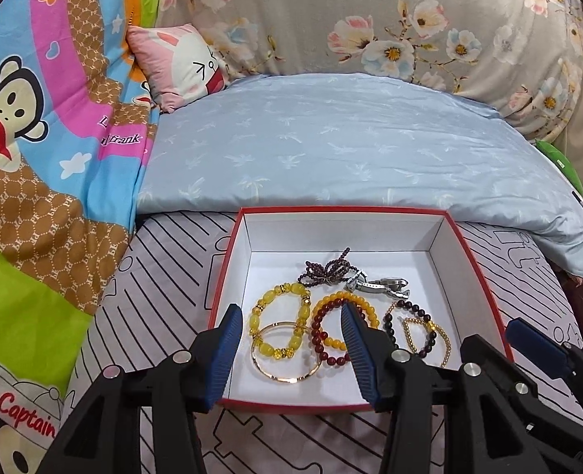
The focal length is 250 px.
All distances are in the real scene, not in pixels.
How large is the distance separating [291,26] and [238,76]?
310 mm

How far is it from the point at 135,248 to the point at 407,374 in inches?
13.70

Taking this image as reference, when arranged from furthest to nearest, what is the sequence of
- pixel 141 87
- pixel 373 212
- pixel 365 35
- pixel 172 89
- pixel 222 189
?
pixel 365 35
pixel 172 89
pixel 141 87
pixel 222 189
pixel 373 212

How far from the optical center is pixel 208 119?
0.55m

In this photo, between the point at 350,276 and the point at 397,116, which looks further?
the point at 397,116

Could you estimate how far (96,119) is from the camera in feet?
1.16

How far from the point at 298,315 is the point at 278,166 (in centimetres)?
22.6

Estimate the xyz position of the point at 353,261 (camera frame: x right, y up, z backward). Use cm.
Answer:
(7.0, -2.8, -27.8)

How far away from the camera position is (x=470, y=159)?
0.42 meters

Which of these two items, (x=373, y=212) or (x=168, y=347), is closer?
(x=168, y=347)

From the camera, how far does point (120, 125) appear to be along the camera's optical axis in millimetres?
424

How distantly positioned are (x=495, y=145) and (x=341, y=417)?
78.8 cm

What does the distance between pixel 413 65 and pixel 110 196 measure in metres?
1.11

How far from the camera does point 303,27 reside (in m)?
0.70

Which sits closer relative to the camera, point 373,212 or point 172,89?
point 373,212

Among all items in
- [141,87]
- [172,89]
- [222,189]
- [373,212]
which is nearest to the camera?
[373,212]

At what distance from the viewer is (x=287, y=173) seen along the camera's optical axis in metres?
0.35

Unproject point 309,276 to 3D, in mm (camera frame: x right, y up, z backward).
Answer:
(18, -41, -256)

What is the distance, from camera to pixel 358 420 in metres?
0.16

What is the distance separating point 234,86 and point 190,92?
193mm

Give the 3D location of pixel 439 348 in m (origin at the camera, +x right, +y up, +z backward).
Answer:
(0.143, -0.107, -0.195)

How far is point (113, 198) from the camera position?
0.31m

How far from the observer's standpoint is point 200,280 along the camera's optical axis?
0.26 metres
